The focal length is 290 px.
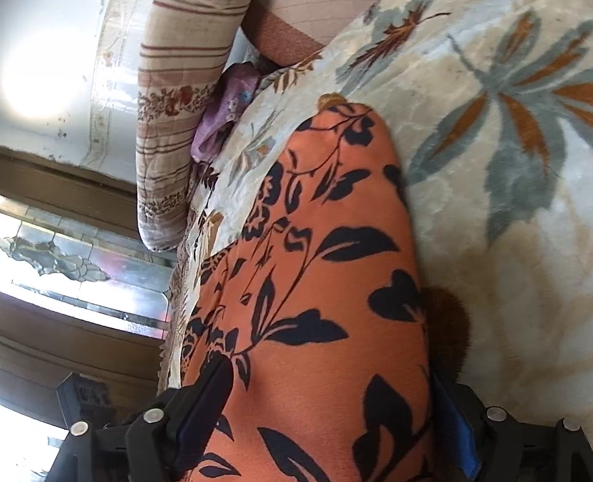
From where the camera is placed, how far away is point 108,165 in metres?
1.033

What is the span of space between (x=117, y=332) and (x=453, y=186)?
108.3 cm

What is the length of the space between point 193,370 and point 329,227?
0.163 metres

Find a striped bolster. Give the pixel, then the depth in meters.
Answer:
(184, 104), 0.425 meters

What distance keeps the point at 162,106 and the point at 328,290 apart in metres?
0.452

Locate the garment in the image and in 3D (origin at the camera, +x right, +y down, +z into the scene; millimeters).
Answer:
[324,304], at (10, 23, 101)

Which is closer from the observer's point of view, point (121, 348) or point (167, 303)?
point (121, 348)

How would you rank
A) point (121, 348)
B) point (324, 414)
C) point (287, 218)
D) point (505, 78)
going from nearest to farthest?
1. point (324, 414)
2. point (505, 78)
3. point (287, 218)
4. point (121, 348)

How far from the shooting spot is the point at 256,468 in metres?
0.092

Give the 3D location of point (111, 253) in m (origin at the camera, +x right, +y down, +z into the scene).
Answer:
(-0.731, 0.024, 0.960)

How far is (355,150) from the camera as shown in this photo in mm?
149

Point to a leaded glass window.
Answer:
[49, 253]

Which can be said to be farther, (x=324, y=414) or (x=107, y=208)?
(x=107, y=208)

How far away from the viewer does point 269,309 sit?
124mm

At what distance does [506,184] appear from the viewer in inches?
3.88

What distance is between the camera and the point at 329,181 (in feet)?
0.534

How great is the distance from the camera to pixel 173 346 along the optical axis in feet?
1.828

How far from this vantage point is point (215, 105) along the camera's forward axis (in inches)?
18.82

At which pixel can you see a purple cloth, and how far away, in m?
(221, 114), 0.471 m

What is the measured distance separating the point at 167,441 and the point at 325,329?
0.213 feet

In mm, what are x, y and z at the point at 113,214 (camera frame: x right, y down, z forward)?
(-754, -134, 1007)
